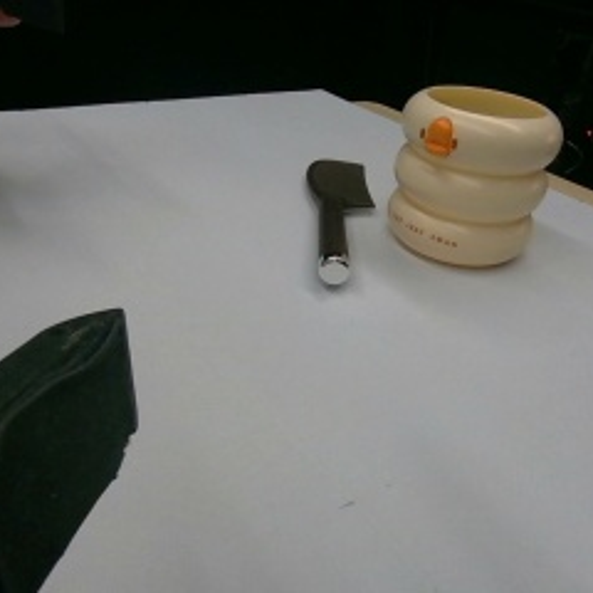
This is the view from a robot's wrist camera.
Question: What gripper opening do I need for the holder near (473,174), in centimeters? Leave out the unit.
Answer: 9.4

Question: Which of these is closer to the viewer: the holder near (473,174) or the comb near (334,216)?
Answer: holder

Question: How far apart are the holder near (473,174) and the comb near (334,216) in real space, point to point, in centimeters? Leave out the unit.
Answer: 10.1

